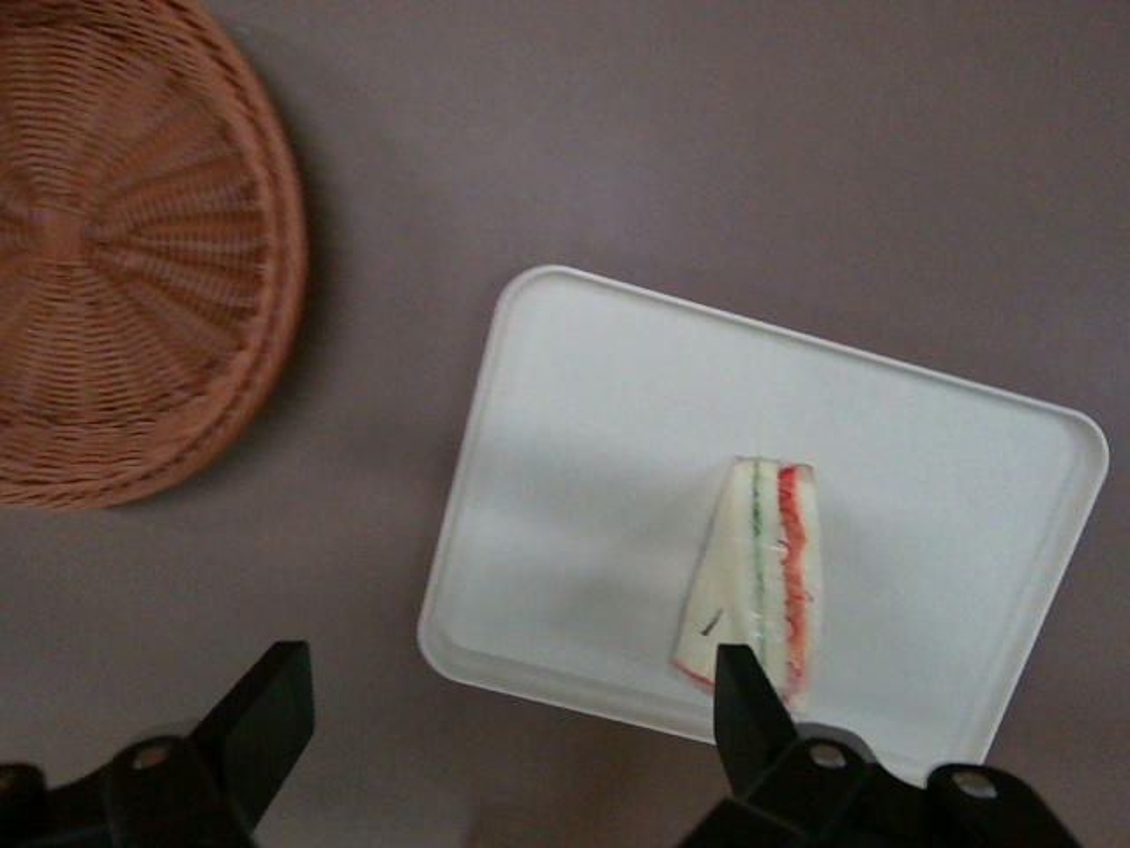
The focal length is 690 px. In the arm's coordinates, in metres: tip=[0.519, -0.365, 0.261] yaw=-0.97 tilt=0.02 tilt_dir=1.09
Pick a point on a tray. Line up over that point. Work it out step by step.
Tray: pixel (583, 442)
Where the gripper would land: (550, 456)
Error right in the picture ~ 0.020 m
Error up in the picture ~ 0.008 m
Picture right, in the arm's axes = (cos(yaw), sin(yaw)) = (cos(-0.97), sin(-0.97)) = (0.565, -0.825)
Picture up, in the arm's axes = (-sin(yaw), cos(yaw)) = (0.825, 0.565)
Move = error right * picture right + error up * picture up = 0.020 * (0.565, -0.825) + 0.008 * (0.825, 0.565) = (0.018, -0.012) m
Target = tip + move = (0.519, -0.365) + (0.018, -0.012) = (0.537, -0.377) m
Distance to move = sqrt(0.018**2 + (-0.012)**2) = 0.022 m
Lined up before moving (within 0.02 m)? 0.022 >= 0.02, so no
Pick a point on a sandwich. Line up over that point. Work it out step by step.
Sandwich: pixel (761, 594)
Where the gripper would land: (550, 456)
Error right in the picture ~ 0.114 m
Error up in the picture ~ -0.066 m
Picture right, in the arm's axes = (cos(yaw), sin(yaw)) = (cos(-0.97), sin(-0.97)) = (0.565, -0.825)
Picture up, in the arm's axes = (-sin(yaw), cos(yaw)) = (0.825, 0.565)
Move = error right * picture right + error up * picture up = 0.114 * (0.565, -0.825) + (-0.066) * (0.825, 0.565) = (0.010, -0.131) m
Target = tip + move = (0.519, -0.365) + (0.010, -0.131) = (0.529, -0.496) m
Distance to move = sqrt(0.010**2 + (-0.131)**2) = 0.131 m
Lined up before moving (within 0.02 m)? 0.131 >= 0.02, so no
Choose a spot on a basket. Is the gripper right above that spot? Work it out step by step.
Basket: pixel (106, 246)
Where the gripper would land: (550, 456)
Error right in the picture ~ -0.246 m
Error up in the picture ~ 0.125 m
Picture right, in the arm's axes = (cos(yaw), sin(yaw)) = (cos(-0.97), sin(-0.97)) = (0.565, -0.825)
Picture up, in the arm's axes = (-sin(yaw), cos(yaw)) = (0.825, 0.565)
Move = error right * picture right + error up * picture up = -0.246 * (0.565, -0.825) + 0.125 * (0.825, 0.565) = (-0.036, 0.274) m
Target = tip + move = (0.519, -0.365) + (-0.036, 0.274) = (0.483, -0.091) m
Distance to move = sqrt((-0.036)**2 + 0.274**2) = 0.276 m
Lined up (within 0.02 m)? 0.276 >= 0.02, so no
